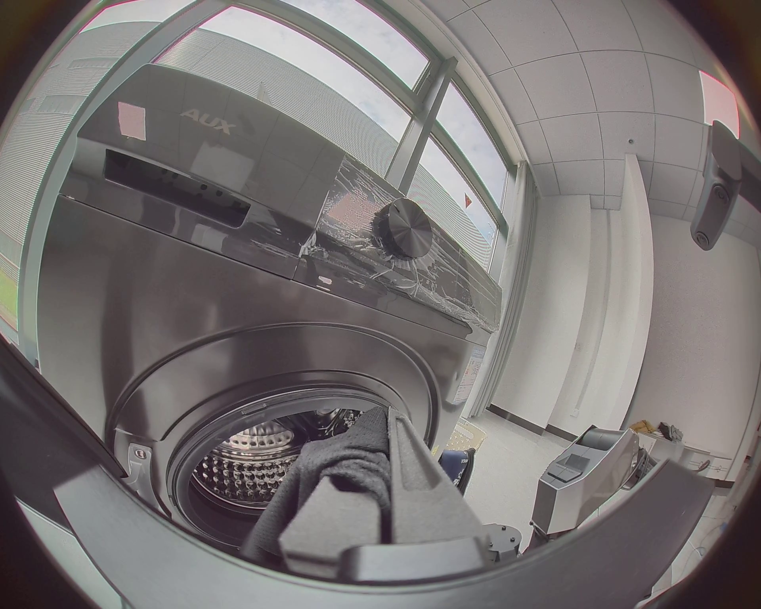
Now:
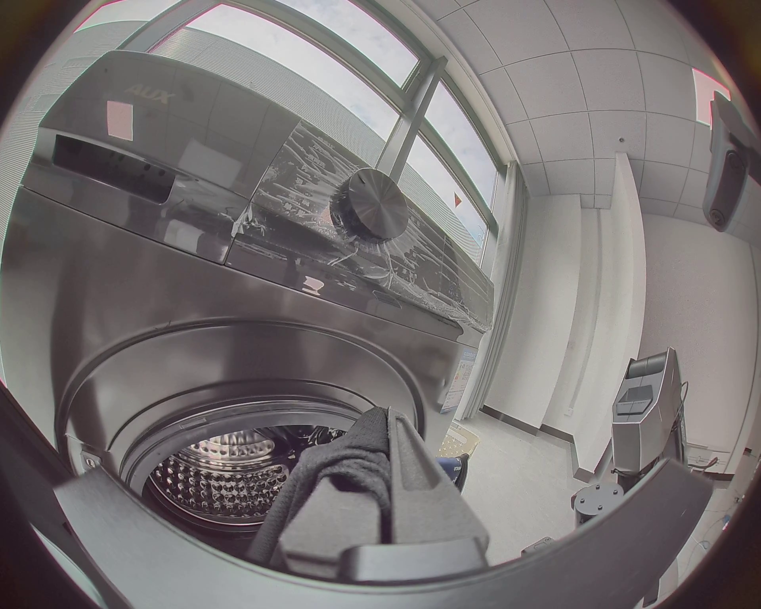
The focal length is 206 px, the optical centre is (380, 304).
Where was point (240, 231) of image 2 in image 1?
[305, 253]
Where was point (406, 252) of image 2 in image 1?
[429, 266]
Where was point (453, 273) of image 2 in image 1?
[466, 281]
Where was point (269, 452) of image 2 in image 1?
[288, 442]
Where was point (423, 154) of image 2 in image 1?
[434, 154]
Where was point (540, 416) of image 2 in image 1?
[546, 417]
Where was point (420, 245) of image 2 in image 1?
[440, 258]
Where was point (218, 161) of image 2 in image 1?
[286, 195]
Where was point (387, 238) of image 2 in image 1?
[415, 257]
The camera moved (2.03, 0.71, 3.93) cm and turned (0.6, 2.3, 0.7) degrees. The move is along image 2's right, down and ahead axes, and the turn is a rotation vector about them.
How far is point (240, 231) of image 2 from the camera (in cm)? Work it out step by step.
Same point in image 1: (305, 253)
Lens distortion: too large to triangulate
Depth by eye ≈ 10.1 cm
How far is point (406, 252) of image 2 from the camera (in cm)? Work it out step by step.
Same point in image 1: (429, 266)
Lens distortion: small
Without the rotation = (429, 266) rotated by (-0.6, -2.3, -0.7) degrees = (420, 268)
Shift in y = 268 - 252 = 16 px
Pixels from centre = 268 - 304 = -36 px
Depth = (focal length · move down - pixels from centre · move ahead) / shift = (206 · 0.71 - (-36) · 3.93) / 16 = (146.26 - (-141.48)) / 16 = 287.74 / 16 = 18.0 cm
